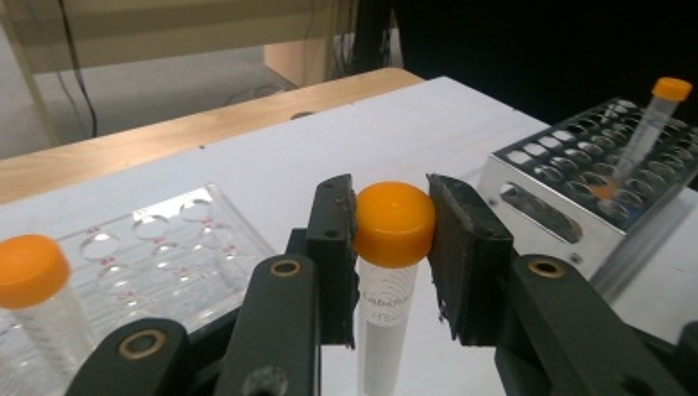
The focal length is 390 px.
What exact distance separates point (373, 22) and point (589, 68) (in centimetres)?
80.2

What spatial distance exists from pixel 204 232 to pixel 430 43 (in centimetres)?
135.4

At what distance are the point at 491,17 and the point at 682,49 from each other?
0.490 m

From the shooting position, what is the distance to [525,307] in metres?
0.064

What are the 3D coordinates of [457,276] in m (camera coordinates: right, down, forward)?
(0.023, 0.017, 0.082)

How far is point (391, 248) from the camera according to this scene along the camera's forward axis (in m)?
0.093

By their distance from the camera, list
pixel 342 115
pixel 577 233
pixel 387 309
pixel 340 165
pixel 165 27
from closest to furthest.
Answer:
pixel 387 309, pixel 577 233, pixel 340 165, pixel 342 115, pixel 165 27

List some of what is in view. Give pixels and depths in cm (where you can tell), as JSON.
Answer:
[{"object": "clear rack", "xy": [178, 248]}, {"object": "metal rack", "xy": [589, 180], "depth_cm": 27.9}]

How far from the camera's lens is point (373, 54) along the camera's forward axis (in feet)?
5.031

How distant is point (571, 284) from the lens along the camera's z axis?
0.066 m

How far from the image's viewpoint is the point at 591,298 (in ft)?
0.204

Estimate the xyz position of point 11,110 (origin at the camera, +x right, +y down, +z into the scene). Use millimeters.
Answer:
(-1427, -371, 1640)

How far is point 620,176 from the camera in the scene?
287mm

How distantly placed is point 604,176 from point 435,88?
322mm

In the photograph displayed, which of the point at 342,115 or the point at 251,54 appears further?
the point at 251,54

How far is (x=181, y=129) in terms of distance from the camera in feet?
1.446

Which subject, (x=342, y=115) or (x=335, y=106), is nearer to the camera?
(x=342, y=115)

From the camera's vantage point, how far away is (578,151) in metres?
0.309
